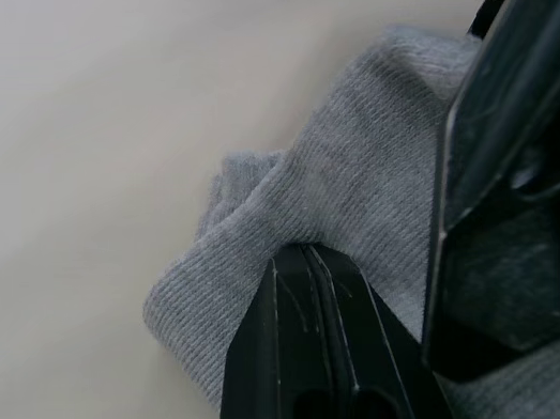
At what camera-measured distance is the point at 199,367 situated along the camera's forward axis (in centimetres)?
8.6

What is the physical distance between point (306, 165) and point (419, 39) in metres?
0.033

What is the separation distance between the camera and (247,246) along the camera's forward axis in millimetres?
86

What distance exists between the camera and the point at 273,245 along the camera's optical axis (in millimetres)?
86

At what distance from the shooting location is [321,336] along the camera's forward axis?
2.45 inches

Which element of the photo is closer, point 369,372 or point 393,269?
point 369,372

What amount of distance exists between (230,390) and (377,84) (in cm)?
6.4

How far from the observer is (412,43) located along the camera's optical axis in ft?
0.275

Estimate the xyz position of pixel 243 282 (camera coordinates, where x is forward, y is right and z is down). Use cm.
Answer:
(8.5, -0.7, 1.5)

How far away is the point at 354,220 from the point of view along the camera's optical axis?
3.57 inches

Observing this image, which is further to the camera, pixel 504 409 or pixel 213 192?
pixel 213 192

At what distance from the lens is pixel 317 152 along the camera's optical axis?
9.0 centimetres

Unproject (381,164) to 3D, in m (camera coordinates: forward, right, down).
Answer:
(0.090, 0.021, -0.009)

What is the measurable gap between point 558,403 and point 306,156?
0.061 metres

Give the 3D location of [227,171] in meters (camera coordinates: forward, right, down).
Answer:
(0.107, -0.013, -0.010)

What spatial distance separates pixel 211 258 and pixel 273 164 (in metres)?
0.025

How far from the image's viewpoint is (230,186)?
0.329ft

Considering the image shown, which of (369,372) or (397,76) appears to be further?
(397,76)

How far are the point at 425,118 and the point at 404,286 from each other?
34 mm

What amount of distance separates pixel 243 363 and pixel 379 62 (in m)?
0.064

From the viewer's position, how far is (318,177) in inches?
3.54
